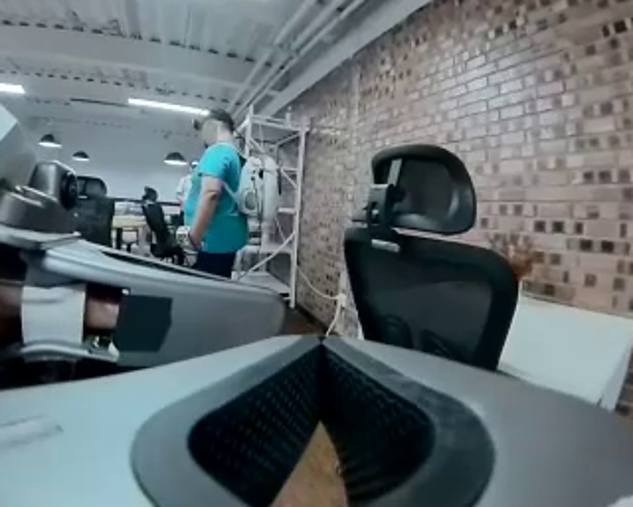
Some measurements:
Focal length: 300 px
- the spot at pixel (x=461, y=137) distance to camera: 129.1 centimeters
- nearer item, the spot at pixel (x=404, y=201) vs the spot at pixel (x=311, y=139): the spot at pixel (x=404, y=201)
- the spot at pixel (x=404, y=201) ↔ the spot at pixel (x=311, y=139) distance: 243.7 centimeters
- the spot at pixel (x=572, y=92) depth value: 79.3 centimeters
